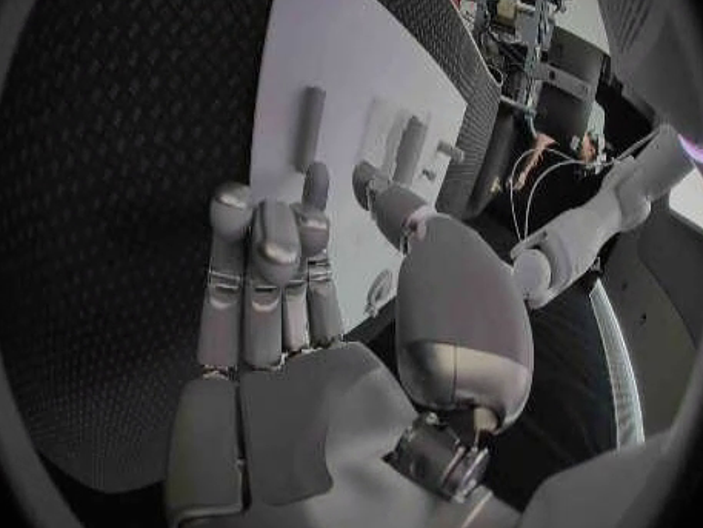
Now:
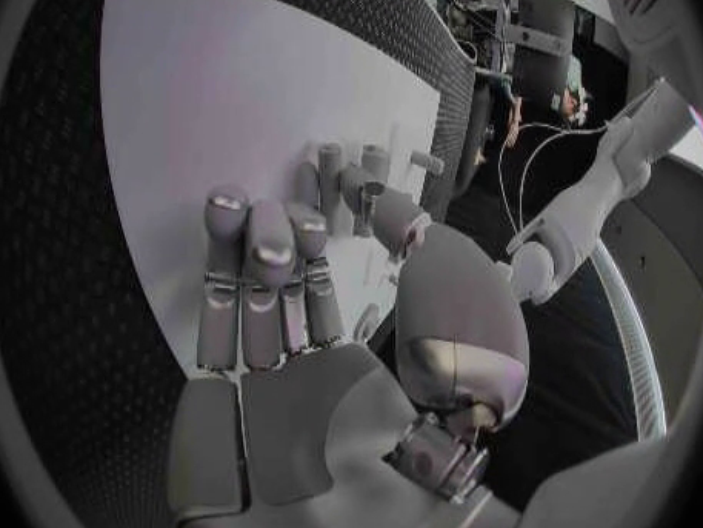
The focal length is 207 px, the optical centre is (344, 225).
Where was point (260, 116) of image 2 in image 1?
[346, 60]
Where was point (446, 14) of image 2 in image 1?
[481, 41]
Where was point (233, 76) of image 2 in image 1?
[336, 28]
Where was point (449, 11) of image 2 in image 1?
[484, 39]
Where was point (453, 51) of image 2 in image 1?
[480, 69]
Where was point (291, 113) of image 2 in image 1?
[364, 67]
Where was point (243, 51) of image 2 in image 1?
[344, 16]
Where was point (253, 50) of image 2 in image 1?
[349, 17]
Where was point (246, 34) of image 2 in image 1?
[348, 6]
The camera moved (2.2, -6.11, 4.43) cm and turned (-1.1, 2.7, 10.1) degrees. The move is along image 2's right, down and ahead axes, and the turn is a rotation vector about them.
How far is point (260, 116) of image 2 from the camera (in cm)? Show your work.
Same point in image 1: (346, 60)
Lens distortion: too large to triangulate
Depth ~ 10.4 cm
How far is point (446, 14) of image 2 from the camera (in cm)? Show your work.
Same point in image 1: (481, 41)
Lens distortion: too large to triangulate
Depth ~ 83.3 cm
